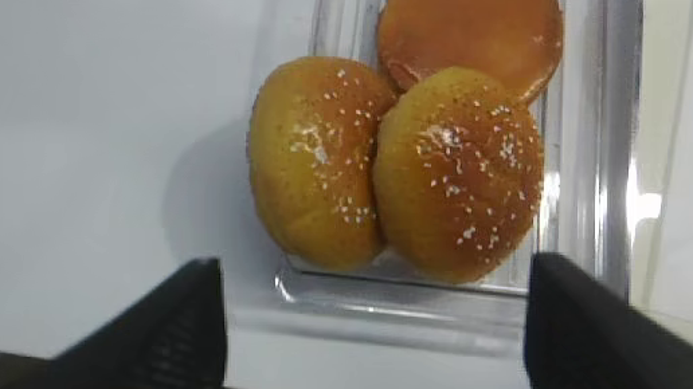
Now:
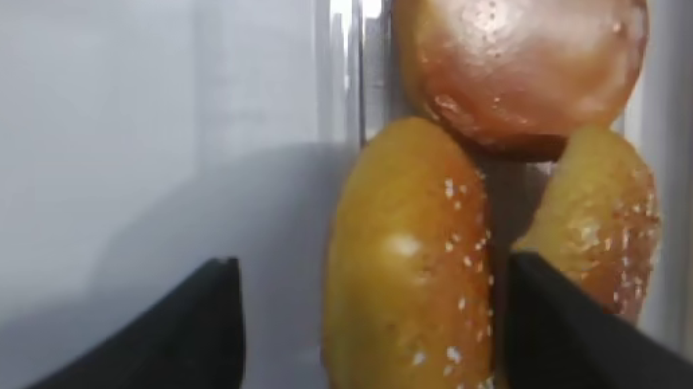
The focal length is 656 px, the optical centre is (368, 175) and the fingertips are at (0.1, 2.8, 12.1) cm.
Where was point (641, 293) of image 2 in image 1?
[487, 170]
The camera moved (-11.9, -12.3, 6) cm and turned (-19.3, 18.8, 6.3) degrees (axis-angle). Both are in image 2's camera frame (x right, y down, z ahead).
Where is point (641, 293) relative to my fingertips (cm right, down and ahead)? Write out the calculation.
Match in image 1: (487, 170)
Lens distortion: small
With the camera's turn undone = (487, 170) rotated by (19.3, -18.8, -6.3) degrees = (254, -63)
Parallax in x = 254 − 641 = -387 px
Pixels from centre = 254 − 368 = -114 px
Depth = (focal length × move right − pixels from centre × move ahead) / parallax = (656 × (-11.9) − (-114) × 6) / (-387) = (-7806.4 − (-684)) / (-387) = -7122.4 / (-387) = 18.4 cm
Right of the camera = (x − centre x) × depth / focal length = (641 − 368) × 18.4 / 656 = 7.7 cm
Down from the camera = (y − centre y) × depth / focal length = (293 − 175) × 18.4 / 656 = 3.3 cm
From the fingertips = (right, down, depth) − fingertips = (7.7, 3.3, 18.4) − (0.1, 2.8, 12.1) = (7.6, 0.5, 6.3) cm
Between the fingers? no
